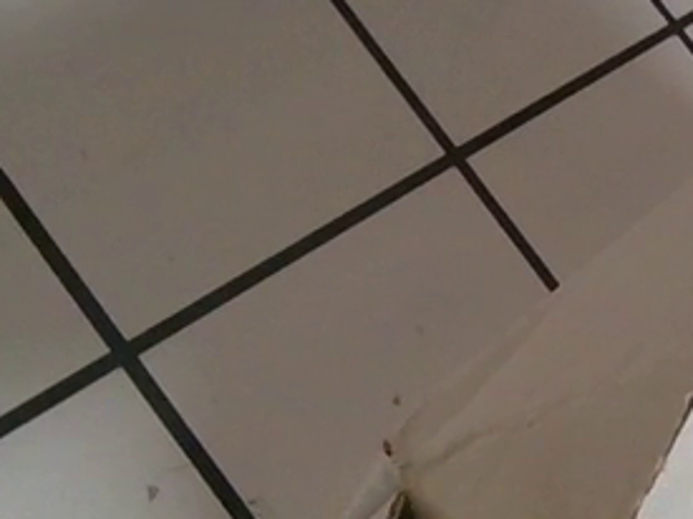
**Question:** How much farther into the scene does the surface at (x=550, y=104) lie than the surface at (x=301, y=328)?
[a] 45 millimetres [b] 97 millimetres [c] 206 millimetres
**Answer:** a

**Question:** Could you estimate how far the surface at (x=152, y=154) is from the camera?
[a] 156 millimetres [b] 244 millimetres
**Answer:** b

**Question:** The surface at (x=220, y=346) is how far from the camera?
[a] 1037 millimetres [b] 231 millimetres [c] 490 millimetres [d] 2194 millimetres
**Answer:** b

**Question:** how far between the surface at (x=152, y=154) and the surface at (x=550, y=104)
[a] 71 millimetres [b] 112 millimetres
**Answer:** b

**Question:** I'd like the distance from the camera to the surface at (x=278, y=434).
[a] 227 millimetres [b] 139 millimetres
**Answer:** a

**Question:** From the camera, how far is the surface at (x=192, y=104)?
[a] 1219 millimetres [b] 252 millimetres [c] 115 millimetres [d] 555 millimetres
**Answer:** b

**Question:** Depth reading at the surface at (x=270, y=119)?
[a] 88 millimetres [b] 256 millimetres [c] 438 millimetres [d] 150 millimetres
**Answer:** b

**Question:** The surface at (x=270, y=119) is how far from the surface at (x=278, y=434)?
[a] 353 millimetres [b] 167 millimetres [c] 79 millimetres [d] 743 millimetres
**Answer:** c

